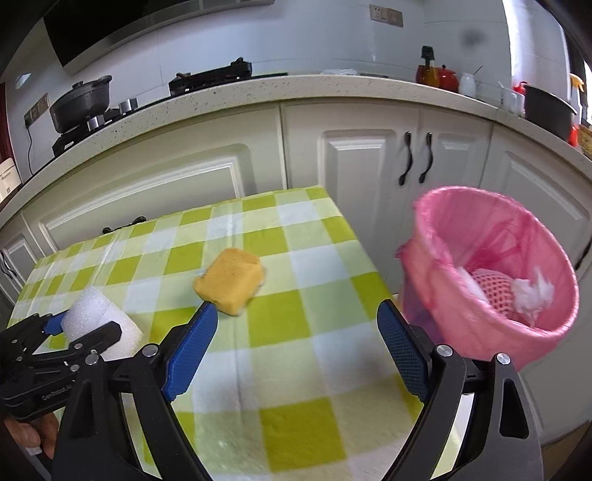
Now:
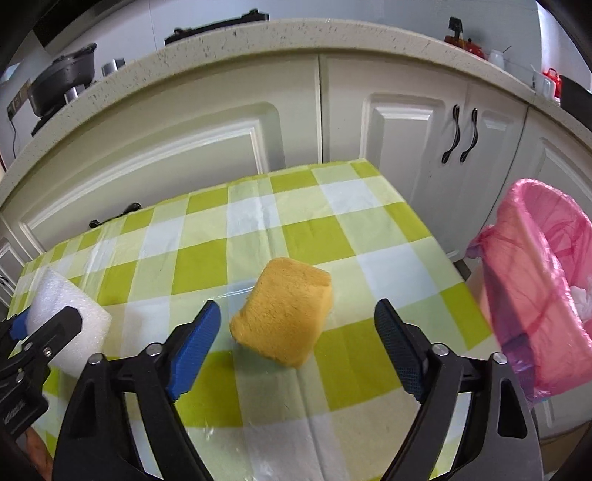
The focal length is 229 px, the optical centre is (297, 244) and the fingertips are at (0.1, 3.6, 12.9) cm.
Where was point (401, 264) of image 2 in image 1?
[322, 257]
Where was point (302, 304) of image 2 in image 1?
[237, 272]
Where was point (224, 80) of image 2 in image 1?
[209, 127]
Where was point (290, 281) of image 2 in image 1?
[233, 260]
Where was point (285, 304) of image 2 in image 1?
[227, 271]
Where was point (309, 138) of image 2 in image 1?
[275, 170]
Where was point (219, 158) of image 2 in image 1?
[206, 185]
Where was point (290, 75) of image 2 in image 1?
[258, 122]
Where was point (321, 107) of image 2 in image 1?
[283, 145]
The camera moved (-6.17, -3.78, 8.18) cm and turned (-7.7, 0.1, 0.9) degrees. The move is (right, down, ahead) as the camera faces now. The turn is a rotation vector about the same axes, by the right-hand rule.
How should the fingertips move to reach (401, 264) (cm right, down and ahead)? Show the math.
In image 1: (322, 257)
Lens distortion: too large to triangulate
Estimated depth ~ 18.5 cm
Right of the camera ~ 9.1 cm
Down from the camera ~ 1.7 cm
Offset = (right, down, depth) - fingertips = (9.1, 1.7, 18.5) - (0.1, 3.6, 12.9) = (9.0, -1.9, 5.6) cm
Between the fingers? no
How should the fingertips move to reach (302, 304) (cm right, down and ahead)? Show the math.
In image 1: (237, 272)
Lens distortion: small
With the camera's turn undone = (237, 272) rotated by (7.7, -0.1, -0.9) degrees = (237, 242)
Disparity in x = 237 - 302 = -65 px
Pixels from centre = 237 - 297 = -60 px
Depth = (focal length * move right - pixels from centre * move ahead) / disparity = (229 * (-6.17) - (-60) * 8.18) / (-65) = (-1412.93 - (-490.8)) / (-65) = -922.13 / (-65) = 14.2 cm
Right of the camera = (x - centre x) * depth / focal length = (302 - 297) * 14.2 / 229 = 0.3 cm
Down from the camera = (y - centre y) * depth / focal length = (304 - 244) * 14.2 / 229 = 3.7 cm
Offset = (right, down, depth) - fingertips = (0.3, 3.7, 14.2) - (0.1, 3.6, 12.9) = (0.2, 0.1, 1.3) cm
Between the fingers? maybe
